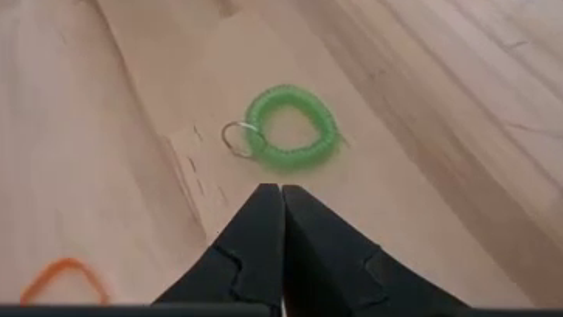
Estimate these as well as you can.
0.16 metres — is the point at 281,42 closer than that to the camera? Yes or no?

No.

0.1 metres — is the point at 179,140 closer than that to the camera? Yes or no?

No.

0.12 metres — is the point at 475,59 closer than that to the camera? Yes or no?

No.

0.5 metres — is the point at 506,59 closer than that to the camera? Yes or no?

Yes.

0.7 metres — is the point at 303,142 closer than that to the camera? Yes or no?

Yes.

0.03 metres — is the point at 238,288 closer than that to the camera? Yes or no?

No.

